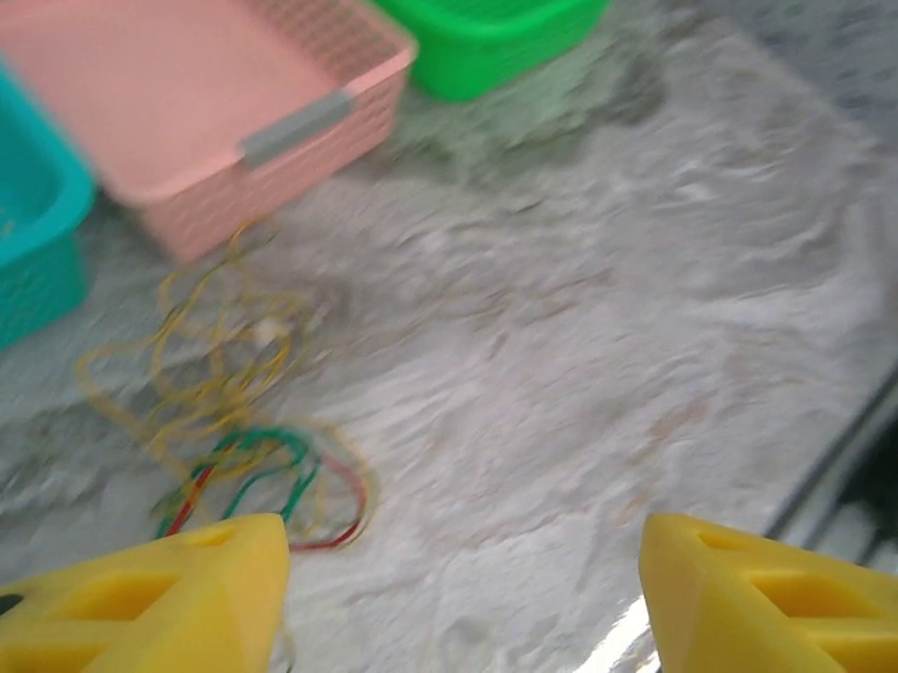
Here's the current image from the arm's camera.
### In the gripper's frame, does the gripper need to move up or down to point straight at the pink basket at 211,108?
For pointing at the pink basket at 211,108, the required vertical shift in the tool frame is up.

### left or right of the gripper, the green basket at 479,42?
Should be right.

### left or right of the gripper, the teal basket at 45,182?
Should be left.

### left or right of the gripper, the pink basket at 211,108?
Should be left.

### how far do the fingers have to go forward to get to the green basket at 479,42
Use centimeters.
Looks like 35.1 centimeters.

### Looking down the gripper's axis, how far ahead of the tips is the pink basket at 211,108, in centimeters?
38.0 centimeters in the pointing direction.

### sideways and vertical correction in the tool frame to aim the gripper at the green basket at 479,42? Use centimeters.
The gripper should go 1.0 centimeters right and 9.2 centimeters up.

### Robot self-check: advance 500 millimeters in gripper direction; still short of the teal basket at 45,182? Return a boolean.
False

